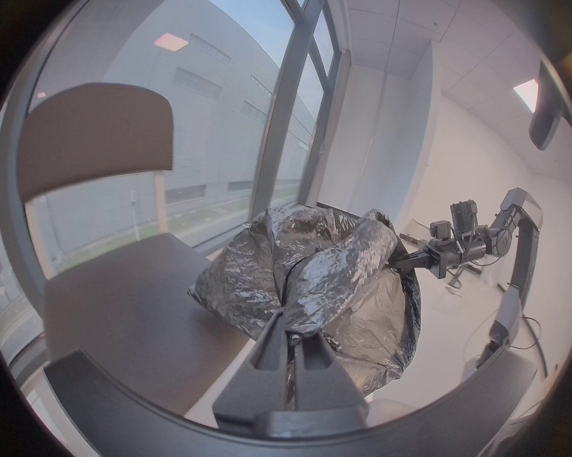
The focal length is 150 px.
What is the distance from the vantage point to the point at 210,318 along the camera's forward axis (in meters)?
0.217
